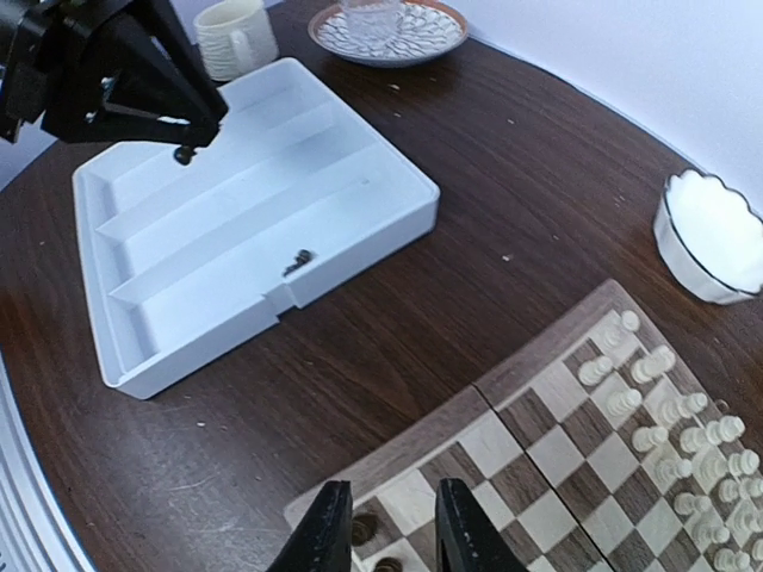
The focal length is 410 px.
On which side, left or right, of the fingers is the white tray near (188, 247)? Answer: Left.
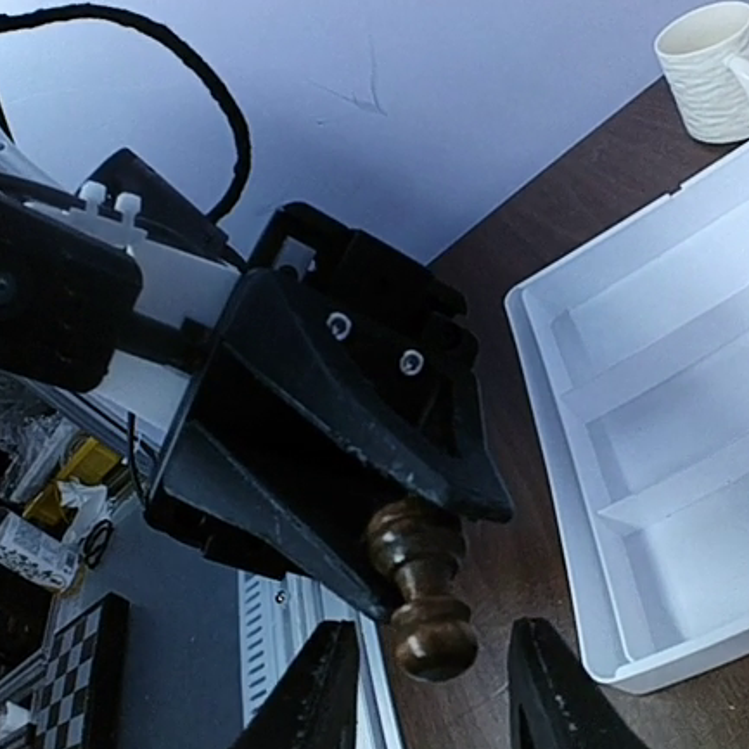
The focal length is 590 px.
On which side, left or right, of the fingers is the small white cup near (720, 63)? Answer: Right.
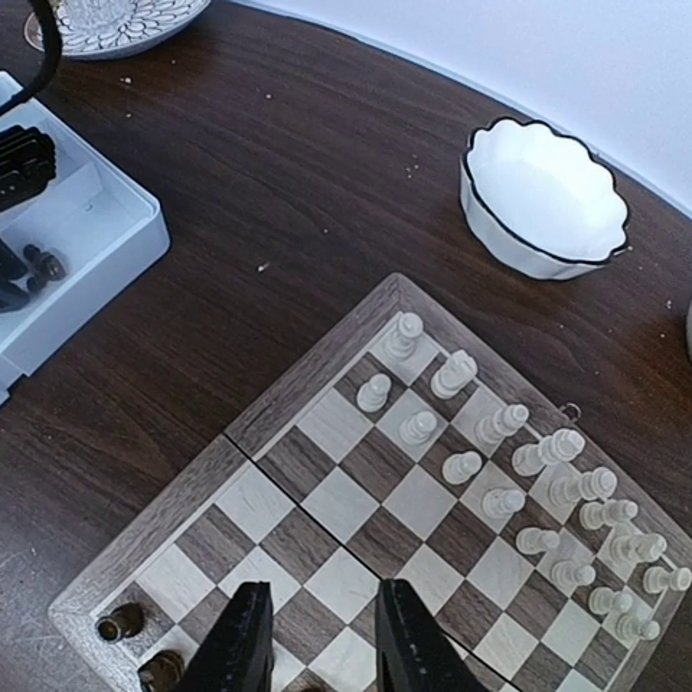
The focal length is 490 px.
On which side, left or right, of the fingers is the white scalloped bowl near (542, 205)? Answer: Right.
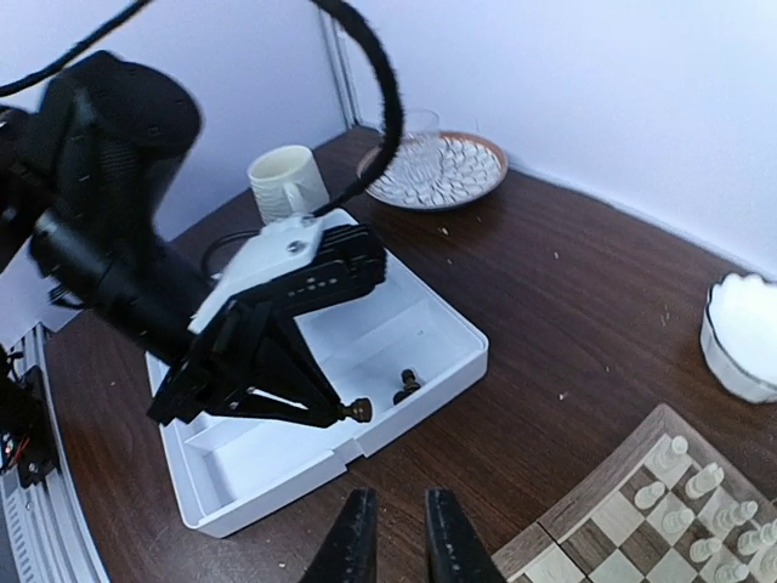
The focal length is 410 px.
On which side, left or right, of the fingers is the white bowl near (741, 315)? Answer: Right.
